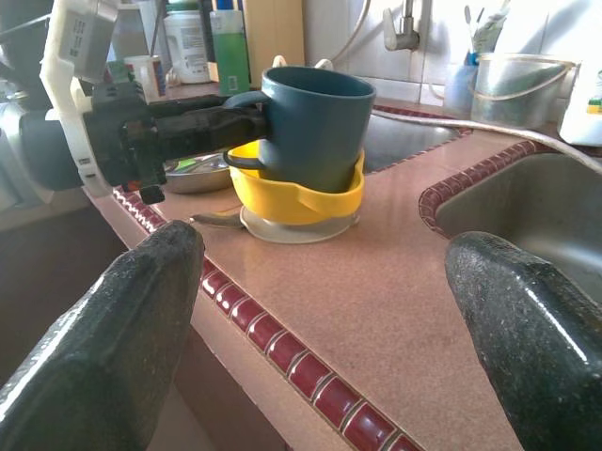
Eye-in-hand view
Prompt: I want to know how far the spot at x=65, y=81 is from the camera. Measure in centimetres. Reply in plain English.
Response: Seen from the camera, the spot at x=65, y=81 lies at a depth of 19.3 cm.

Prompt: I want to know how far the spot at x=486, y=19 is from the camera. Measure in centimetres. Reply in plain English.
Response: Seen from the camera, the spot at x=486, y=19 lies at a depth of 51.5 cm.

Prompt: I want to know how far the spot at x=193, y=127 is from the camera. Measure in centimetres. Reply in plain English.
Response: Seen from the camera, the spot at x=193, y=127 lies at a depth of 23.1 cm.

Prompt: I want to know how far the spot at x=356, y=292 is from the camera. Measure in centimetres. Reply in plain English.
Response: Seen from the camera, the spot at x=356, y=292 lies at a depth of 23.8 cm.

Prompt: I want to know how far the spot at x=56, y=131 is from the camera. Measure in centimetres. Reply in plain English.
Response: Seen from the camera, the spot at x=56, y=131 lies at a depth of 21.5 cm.

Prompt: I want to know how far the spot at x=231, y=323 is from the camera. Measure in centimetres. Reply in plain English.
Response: Seen from the camera, the spot at x=231, y=323 lies at a depth of 23.1 cm.

